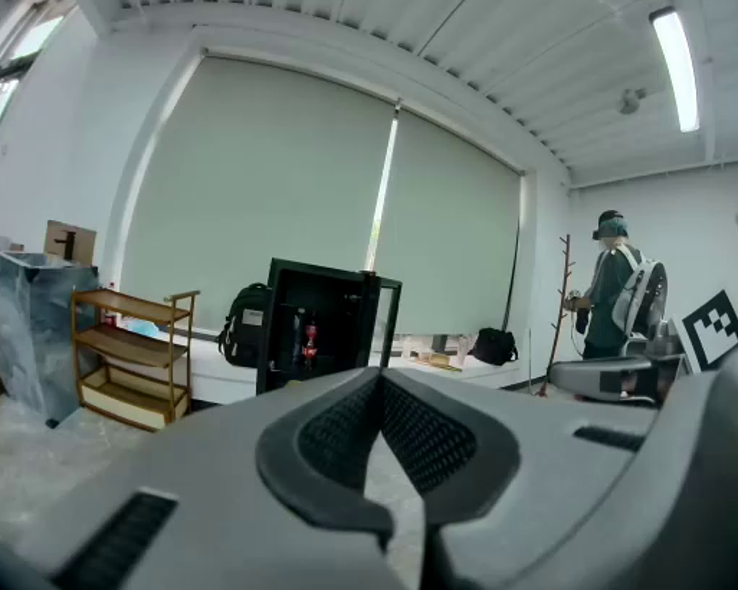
In terms of distance to the camera, which is greater: pixel (556, 218) or pixel (307, 125)? Pixel (556, 218)
Which of these is closer to the viewer: pixel (184, 311) or pixel (550, 182)? Pixel (184, 311)
Based on this photo, what's the distance between pixel (184, 311) and pixel (307, 125)? 1.5 m
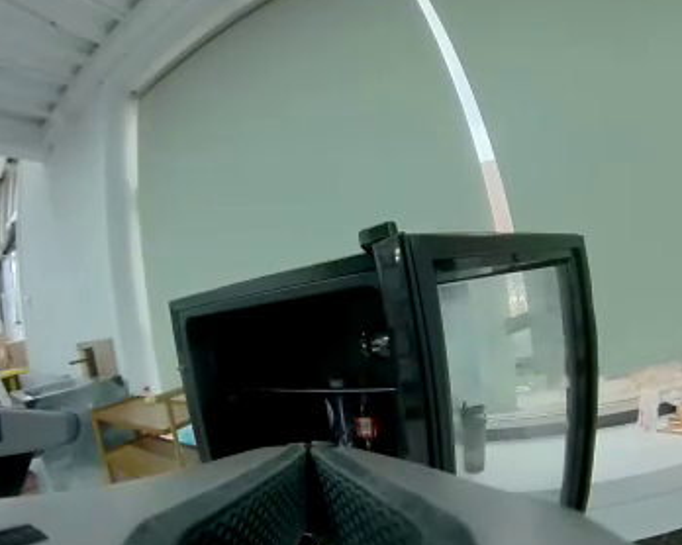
In terms of distance to the camera, which is greater: pixel (173, 461) or pixel (61, 202)? Pixel (61, 202)
Which of these is closer to the viewer: pixel (163, 110) or pixel (42, 320)? Pixel (163, 110)
Based on this photo, what's the distance between pixel (534, 93) and pixel (163, 110)? 1.8 m
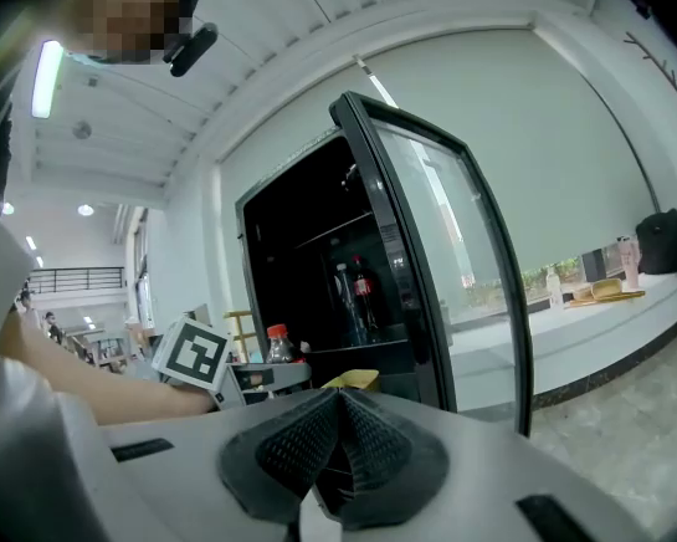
In terms of distance to the camera, which is greater: pixel (188, 285) or pixel (478, 270)? Pixel (188, 285)
Which of these is closer to the viewer: pixel (208, 337) or pixel (365, 132)? Pixel (208, 337)
Based on this photo, what's the distance between pixel (188, 285) and pixel (281, 446)? 2.2 m
